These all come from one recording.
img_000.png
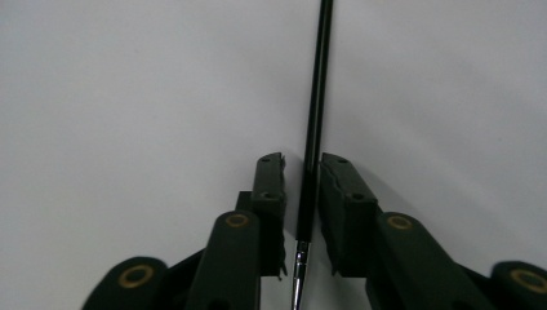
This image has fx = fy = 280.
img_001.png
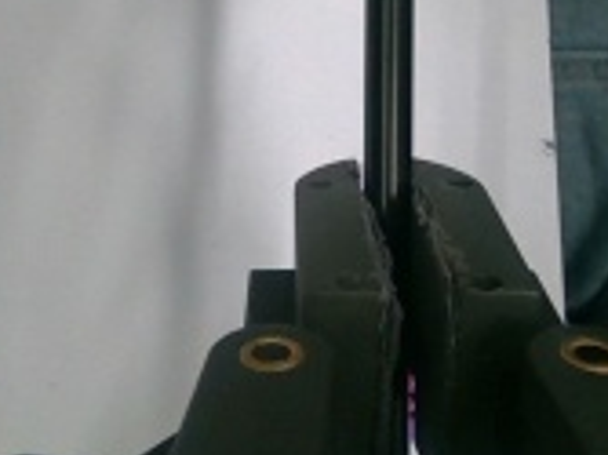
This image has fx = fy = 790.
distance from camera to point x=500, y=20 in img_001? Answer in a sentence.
Point x=500, y=20 in img_001 appears at a camera distance of 182 mm.
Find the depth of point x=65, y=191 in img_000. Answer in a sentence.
Measured from the camera, point x=65, y=191 in img_000 is 116 mm away.
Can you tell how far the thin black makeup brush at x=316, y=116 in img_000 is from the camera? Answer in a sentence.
Along the camera's viewing axis, the thin black makeup brush at x=316, y=116 in img_000 is 110 mm out.
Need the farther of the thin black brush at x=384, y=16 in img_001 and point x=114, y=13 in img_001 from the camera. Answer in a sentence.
Between the thin black brush at x=384, y=16 in img_001 and point x=114, y=13 in img_001, the more distant from the lens is point x=114, y=13 in img_001.
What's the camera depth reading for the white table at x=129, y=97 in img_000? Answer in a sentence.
The camera sees the white table at x=129, y=97 in img_000 at a depth of 122 mm.
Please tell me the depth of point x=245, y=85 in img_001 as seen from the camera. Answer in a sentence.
The depth at point x=245, y=85 in img_001 is 174 mm.
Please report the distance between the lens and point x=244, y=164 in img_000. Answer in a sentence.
From the look of it, point x=244, y=164 in img_000 is 111 mm from the camera.
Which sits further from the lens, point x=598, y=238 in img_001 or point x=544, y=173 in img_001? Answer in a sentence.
Comparing how far point x=544, y=173 in img_001 and point x=598, y=238 in img_001 are from the camera, the farther is point x=598, y=238 in img_001.
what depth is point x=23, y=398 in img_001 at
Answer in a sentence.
The camera sees point x=23, y=398 in img_001 at a depth of 157 mm.
